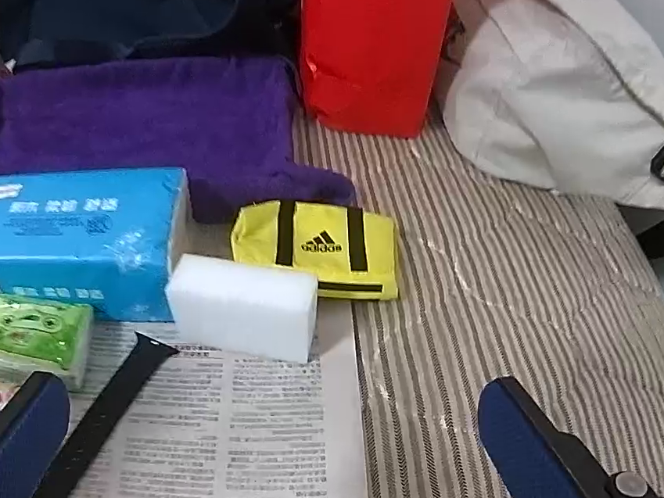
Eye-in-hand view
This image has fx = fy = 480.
### Okay, and how long is the white sponge at column 231, row 306?
3.3 inches

### How far is the blue tissue pack at column 101, row 239 away from the white sponge at column 231, row 306?
3.5 inches

